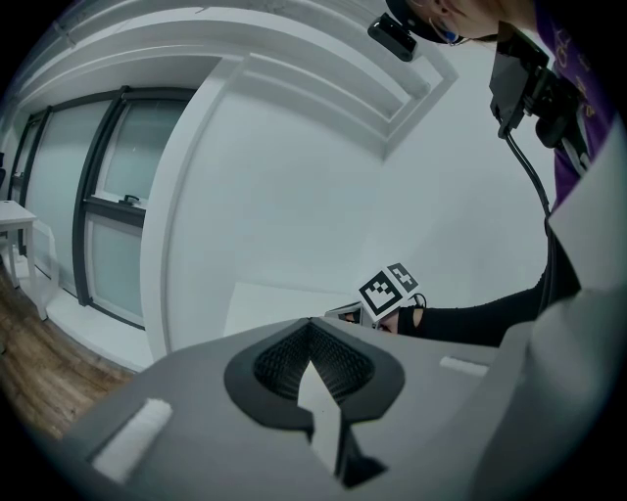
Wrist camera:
<question>Which is at less depth: pixel 330,126 or pixel 437,237?</question>
<answer>pixel 437,237</answer>
<question>Roughly how far is pixel 330,126 from pixel 281,254 in the actual scene in centimeters? Leave out the unit.</question>
<answer>68.3</answer>
<question>Who's closer to the camera, pixel 320,254 or pixel 281,184?</question>
<answer>pixel 281,184</answer>
<question>From the camera, how far is pixel 417,149 in centimeters? Leave out the unit.</question>
<answer>55.5</answer>
